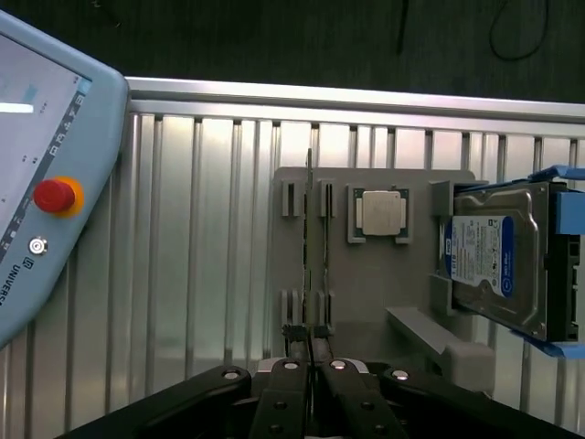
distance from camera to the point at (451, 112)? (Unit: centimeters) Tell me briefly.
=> From the viewpoint of this photo, the point at (451, 112) is 37.8 centimetres away.
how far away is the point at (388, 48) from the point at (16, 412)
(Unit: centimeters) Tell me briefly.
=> Between the point at (16, 412) and the point at (388, 48), the distance is 133.7 centimetres.
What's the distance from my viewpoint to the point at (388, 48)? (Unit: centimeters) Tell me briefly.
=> The camera sees the point at (388, 48) at a depth of 123.9 centimetres.
